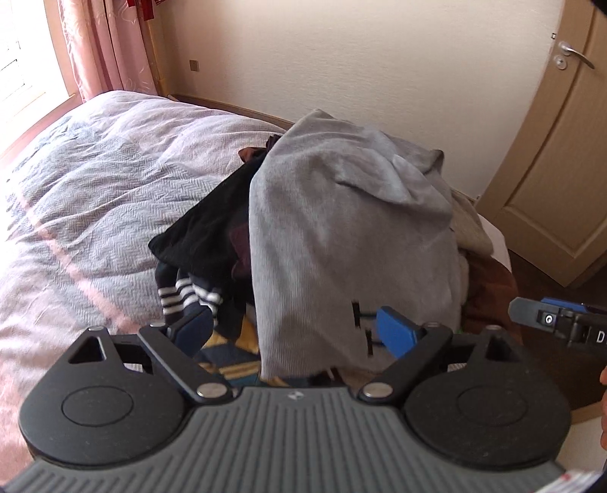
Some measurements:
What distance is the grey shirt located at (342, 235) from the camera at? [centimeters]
26.5 centimeters from the camera.
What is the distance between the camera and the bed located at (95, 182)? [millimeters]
Approximately 505 millimeters.
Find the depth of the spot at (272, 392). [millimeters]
Depth: 61 millimeters.
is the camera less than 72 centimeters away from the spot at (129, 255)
Yes
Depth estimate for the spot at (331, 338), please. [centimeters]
About 25.0 centimeters.
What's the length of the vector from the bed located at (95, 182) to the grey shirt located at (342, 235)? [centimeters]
I'd say 55.8 centimeters.
